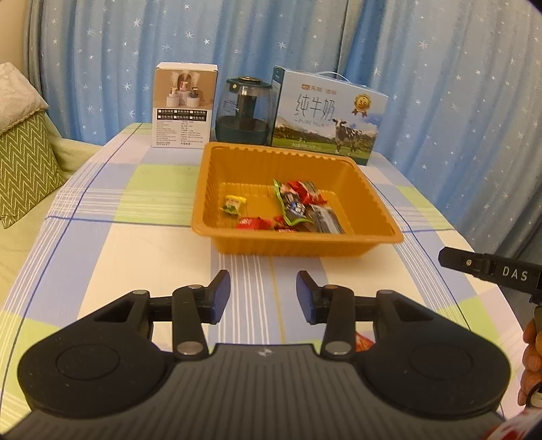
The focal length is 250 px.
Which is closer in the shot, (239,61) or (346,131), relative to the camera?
(346,131)

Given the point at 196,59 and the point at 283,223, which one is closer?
the point at 283,223

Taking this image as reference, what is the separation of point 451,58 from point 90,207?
1.070 metres

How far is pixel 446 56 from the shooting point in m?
0.556

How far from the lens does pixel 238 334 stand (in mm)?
235

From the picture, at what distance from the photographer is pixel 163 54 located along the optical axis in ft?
2.381

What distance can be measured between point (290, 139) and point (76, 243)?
19.18 inches

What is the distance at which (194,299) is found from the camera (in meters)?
0.089

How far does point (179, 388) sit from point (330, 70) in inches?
30.49

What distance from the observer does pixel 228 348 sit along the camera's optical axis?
0.060 metres

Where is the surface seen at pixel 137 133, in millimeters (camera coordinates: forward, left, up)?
(580, 333, 211)

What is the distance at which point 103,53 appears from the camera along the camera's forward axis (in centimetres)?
75.0

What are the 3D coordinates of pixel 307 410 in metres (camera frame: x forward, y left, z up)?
(0.040, -0.009, -0.040)

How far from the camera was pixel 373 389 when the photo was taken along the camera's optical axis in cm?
4.3

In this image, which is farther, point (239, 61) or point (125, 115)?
point (125, 115)

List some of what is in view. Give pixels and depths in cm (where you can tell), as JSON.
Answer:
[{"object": "orange tray", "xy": [234, 243]}, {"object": "dark jar", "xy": [245, 109], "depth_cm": 50.9}, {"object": "table", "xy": [102, 257], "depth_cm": 27.0}, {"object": "snacks", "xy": [297, 210], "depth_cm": 37.6}, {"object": "white box", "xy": [184, 105], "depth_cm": 48.5}, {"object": "milk carton", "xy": [327, 117], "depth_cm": 55.0}]

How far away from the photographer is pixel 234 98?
49.1 cm

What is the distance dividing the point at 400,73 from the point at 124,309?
0.900 m
